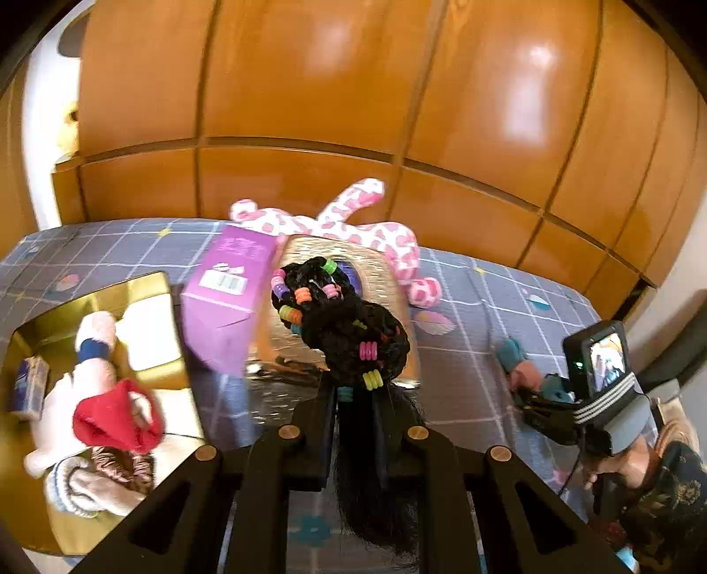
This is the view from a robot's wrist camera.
what is distance between the gold tray @ <146, 287> and the pink-and-white spotted plush @ <358, 234>
Answer in a sentence. Answer: The Euclidean distance from the gold tray @ <146, 287> to the pink-and-white spotted plush @ <358, 234> measures 26.2 centimeters.
Depth-wise, the purple carton @ <230, 292> or the wooden cabinet @ <354, 88>: which comes first? Answer in a sentence. Answer: Of the purple carton @ <230, 292> and the wooden cabinet @ <354, 88>, the one in front from the camera's view is the purple carton.
Work out how far the pink-and-white spotted plush @ <358, 234> is from the camera's viewpoint. Answer in a sentence. Answer: In this image, the depth of the pink-and-white spotted plush @ <358, 234> is roughly 28.3 centimeters.
Please report the distance between the lens and the gold tray @ <146, 287>. Answer in a sentence. Answer: Looking through the camera, the gold tray @ <146, 287> is about 26.0 centimeters away.
Point <279, 379> further away than point <293, 132>? Yes or no? Answer: No
Please give distance of the wooden cabinet @ <354, 88> from the purple carton @ <230, 292>. Answer in a sentence. Answer: The actual distance between the wooden cabinet @ <354, 88> and the purple carton @ <230, 292> is close to 39.3 centimeters.
